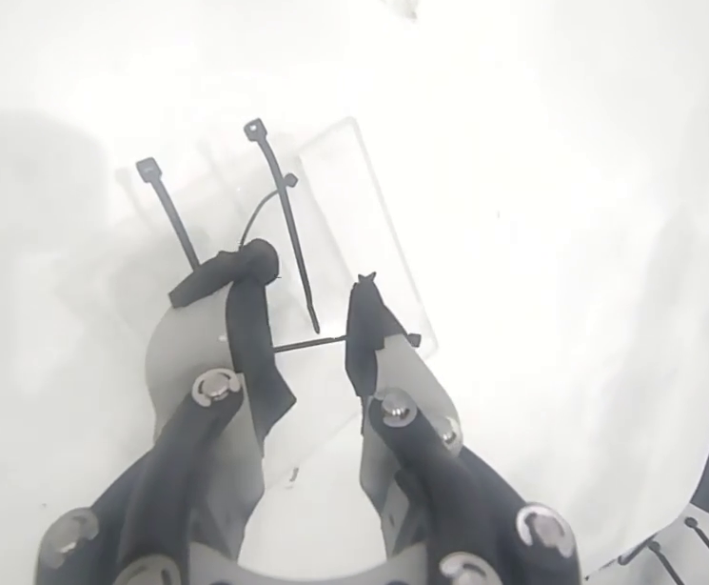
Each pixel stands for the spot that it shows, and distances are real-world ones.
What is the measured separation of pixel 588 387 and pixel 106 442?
32.0cm

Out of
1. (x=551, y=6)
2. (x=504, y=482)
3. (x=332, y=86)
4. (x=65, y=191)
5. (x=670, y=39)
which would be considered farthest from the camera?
(x=670, y=39)

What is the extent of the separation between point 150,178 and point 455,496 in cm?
12.9

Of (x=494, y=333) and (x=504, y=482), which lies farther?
(x=494, y=333)

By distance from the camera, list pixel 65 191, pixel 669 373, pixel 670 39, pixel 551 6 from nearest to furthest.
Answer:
pixel 65 191 < pixel 551 6 < pixel 670 39 < pixel 669 373

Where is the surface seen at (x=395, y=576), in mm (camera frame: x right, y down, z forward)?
(6, 42, 62)

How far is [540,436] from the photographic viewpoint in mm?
309

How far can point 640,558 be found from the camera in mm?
2481

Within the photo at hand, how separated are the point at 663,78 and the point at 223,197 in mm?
285

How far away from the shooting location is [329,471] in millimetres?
211

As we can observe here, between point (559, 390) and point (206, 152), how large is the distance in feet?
0.911

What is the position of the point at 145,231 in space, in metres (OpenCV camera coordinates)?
(-0.072, -0.020, 0.140)

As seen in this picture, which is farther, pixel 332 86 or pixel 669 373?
pixel 669 373

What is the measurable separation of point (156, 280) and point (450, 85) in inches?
5.97

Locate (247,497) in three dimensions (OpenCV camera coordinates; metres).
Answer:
(-0.023, 0.044, 0.088)

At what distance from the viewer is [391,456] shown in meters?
0.081

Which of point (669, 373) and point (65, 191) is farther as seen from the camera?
point (669, 373)

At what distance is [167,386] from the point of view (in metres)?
0.095

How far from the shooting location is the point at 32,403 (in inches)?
5.19

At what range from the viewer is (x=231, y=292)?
117 mm

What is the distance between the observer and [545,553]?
0.230 feet

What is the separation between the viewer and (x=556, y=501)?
0.343 metres

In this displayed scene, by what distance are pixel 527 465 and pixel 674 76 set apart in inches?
10.57
